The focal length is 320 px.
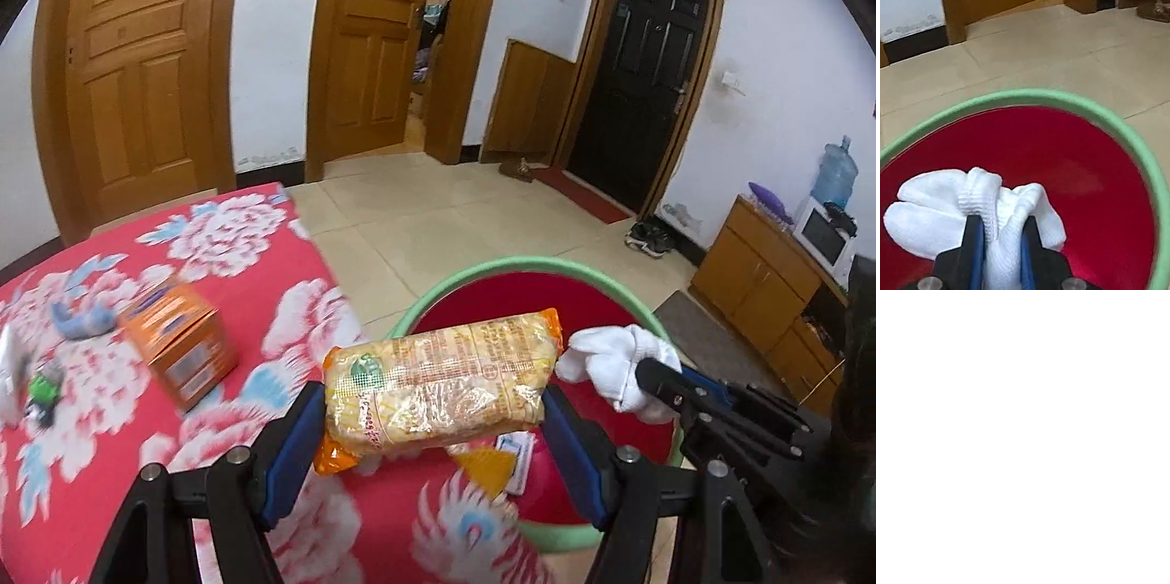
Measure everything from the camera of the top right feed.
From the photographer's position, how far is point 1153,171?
7.12 inches

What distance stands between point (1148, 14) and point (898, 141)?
1955 mm

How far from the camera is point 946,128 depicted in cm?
27.2

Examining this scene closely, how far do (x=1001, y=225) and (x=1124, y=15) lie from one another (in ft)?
6.668

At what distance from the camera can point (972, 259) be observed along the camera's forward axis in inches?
3.50

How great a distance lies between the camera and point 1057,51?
1.492m

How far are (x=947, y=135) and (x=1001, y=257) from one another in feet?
0.610

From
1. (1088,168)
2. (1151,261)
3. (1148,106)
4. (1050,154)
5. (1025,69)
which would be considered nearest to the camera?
(1151,261)

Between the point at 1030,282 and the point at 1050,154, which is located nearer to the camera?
the point at 1030,282

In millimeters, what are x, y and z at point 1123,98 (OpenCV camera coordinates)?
(380, -176, 1172)

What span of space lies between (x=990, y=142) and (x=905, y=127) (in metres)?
0.952

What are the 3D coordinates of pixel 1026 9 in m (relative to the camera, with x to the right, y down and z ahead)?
(0.021, -0.908, 1.987)

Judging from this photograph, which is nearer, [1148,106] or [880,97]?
[1148,106]

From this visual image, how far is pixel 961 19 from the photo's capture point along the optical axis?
1.583 metres

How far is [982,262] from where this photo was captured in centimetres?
9.4

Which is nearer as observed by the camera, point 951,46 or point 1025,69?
point 1025,69

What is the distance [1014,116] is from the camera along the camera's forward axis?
26.6 cm

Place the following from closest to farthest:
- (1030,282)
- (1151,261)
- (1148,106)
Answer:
1. (1030,282)
2. (1151,261)
3. (1148,106)

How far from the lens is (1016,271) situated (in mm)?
104

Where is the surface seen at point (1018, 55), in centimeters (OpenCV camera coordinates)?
(-2.7, -43.6, 149.5)

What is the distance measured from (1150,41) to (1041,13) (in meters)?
0.722

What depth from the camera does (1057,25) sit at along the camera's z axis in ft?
5.754

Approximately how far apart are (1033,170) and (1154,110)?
3.143 feet
